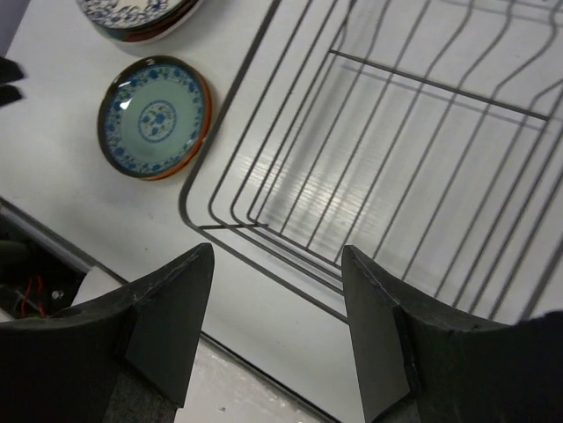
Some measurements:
The surface at (464, 179) or the surface at (168, 39), farther from camera?
The surface at (168, 39)
The surface at (339, 305) and the surface at (171, 112): which one is nearer to the camera?
The surface at (339, 305)
I'm wondering how far the surface at (290, 184) is from the surface at (93, 146). Round it.
11 in
From this vantage point, how far off is the surface at (93, 146)? Round it.
18 in
How far does the surface at (290, 184) lie from the point of view of this shot? Round it.
14 in
does the surface at (206, 143) sit further than 20 in away from the lens
(Y/N)
N
Determine the distance from the surface at (171, 112) to the surface at (339, 305). Round it.
12 in
